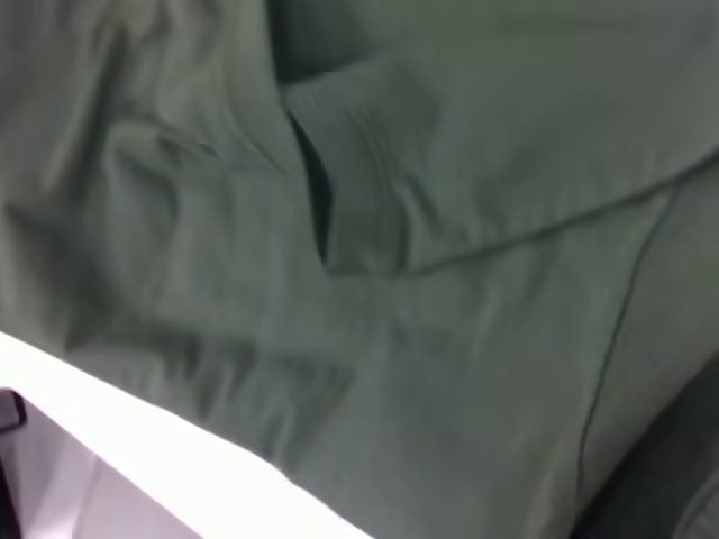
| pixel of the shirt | (427, 282) |
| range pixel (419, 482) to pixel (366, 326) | 2.8 in |
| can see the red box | N |
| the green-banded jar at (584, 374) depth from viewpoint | not in this picture |
